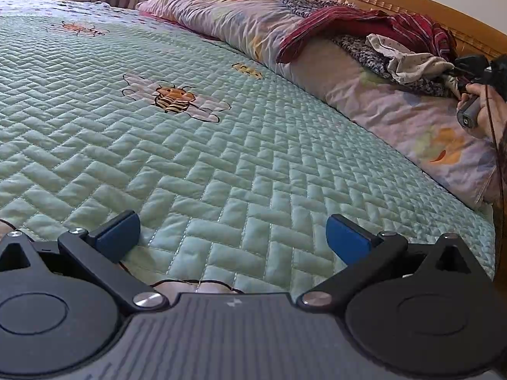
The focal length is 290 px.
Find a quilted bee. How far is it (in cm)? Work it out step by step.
Position in the image: (175, 99)
Edge pixels: (126, 88), (222, 110)
Size in pixels = √((222 − 126)² + (110 − 88)²) = 98 px
Physical size ≈ 11.7 cm
Depth = focal length × physical size / size in pixels = 290 × 11.7 / 98 = 34.6 cm
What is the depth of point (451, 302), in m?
0.05
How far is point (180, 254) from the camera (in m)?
0.13
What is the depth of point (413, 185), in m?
0.34
